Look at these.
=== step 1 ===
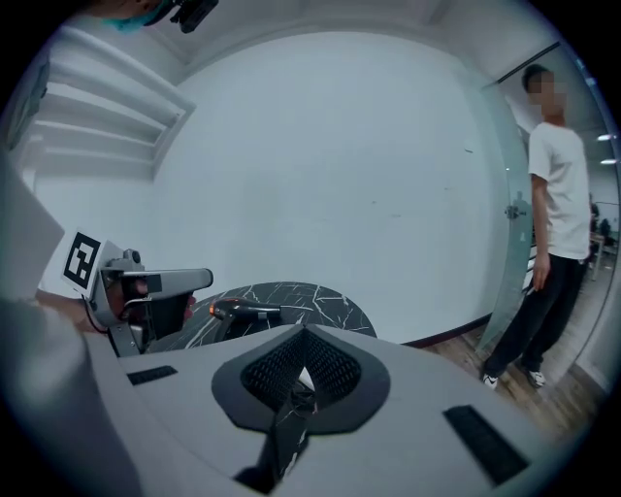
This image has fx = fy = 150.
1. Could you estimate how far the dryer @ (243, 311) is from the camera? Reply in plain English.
41.1 centimetres, roughly.
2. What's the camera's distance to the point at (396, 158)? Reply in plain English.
61.2 centimetres from the camera.
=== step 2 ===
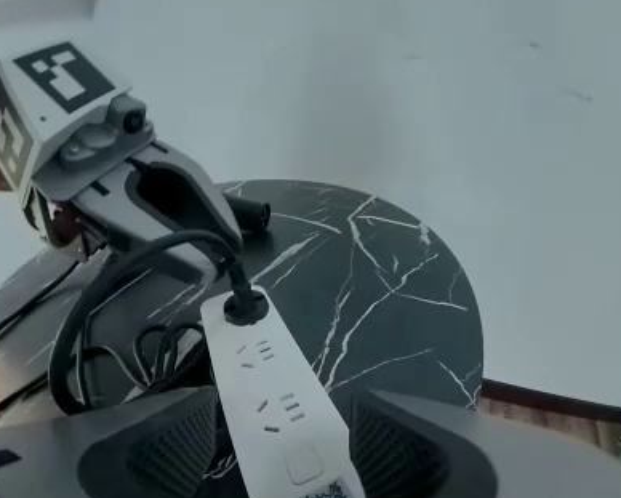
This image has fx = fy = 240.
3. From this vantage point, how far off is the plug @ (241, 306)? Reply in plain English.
That's 16.8 centimetres.
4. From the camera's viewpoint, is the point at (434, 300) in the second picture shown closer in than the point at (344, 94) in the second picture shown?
Yep.
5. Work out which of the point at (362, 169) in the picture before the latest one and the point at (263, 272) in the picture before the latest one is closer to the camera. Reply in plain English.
It's the point at (362, 169) in the picture before the latest one.
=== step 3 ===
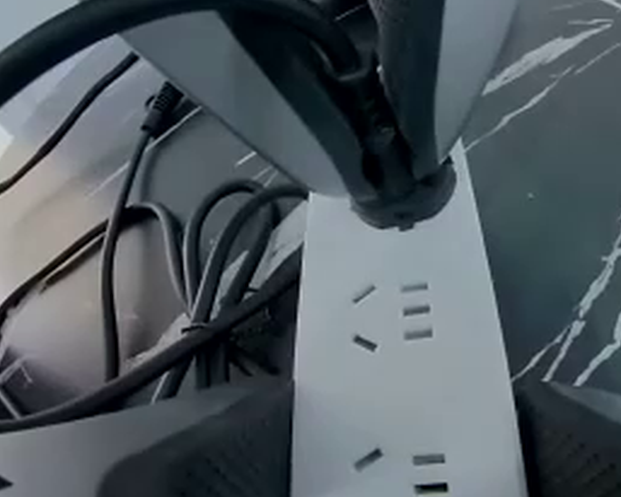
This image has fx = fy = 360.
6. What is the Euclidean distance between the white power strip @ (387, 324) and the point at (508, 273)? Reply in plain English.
Approximately 5.4 centimetres.
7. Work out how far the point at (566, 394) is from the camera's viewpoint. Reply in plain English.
Its depth is about 6.7 centimetres.
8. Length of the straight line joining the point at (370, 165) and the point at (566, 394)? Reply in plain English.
Close to 7.6 centimetres.
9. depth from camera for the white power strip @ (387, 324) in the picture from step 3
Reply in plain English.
9.7 centimetres or so.
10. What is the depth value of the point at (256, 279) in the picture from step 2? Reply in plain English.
The depth is 25.8 centimetres.
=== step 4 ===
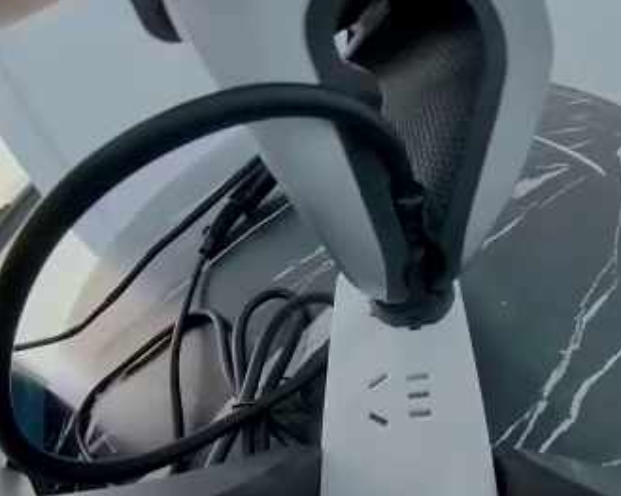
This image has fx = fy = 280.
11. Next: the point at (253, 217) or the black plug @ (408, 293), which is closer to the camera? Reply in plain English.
The black plug @ (408, 293) is closest.
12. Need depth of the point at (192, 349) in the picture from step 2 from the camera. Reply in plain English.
It's about 16.4 centimetres away.
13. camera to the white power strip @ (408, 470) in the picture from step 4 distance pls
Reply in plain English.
The white power strip @ (408, 470) in the picture from step 4 sits about 6.7 centimetres away.
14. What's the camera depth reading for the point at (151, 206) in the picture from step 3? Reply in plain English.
I'd say 20.2 centimetres.
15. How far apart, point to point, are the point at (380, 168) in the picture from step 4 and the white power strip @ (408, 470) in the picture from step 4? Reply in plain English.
My estimate is 8.9 centimetres.
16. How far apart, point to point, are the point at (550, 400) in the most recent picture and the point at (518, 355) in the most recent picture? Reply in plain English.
Approximately 2.5 centimetres.
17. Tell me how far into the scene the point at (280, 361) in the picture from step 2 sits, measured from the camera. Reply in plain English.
It's roughly 13.9 centimetres from the lens.
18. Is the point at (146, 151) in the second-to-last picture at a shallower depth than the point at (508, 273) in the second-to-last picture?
Nope.
